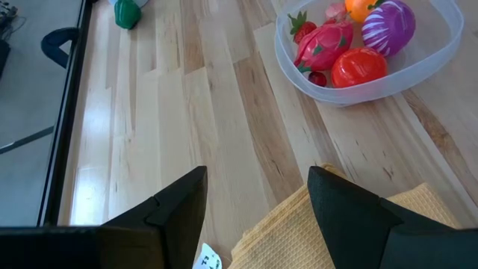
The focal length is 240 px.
Before approaching the produce at pixel (389, 26), the arm must first move 0.143m to the right and 0.078m up.
The along-axis distance from the fingertips to the produce at pixel (389, 26) works out to 0.176m.
In the gripper's forward direction, the gap from the tips to the yellow cloth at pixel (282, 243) measures 0.073m.
Looking down the gripper's axis, the fingertips are behind the small white tag by 0.107m.
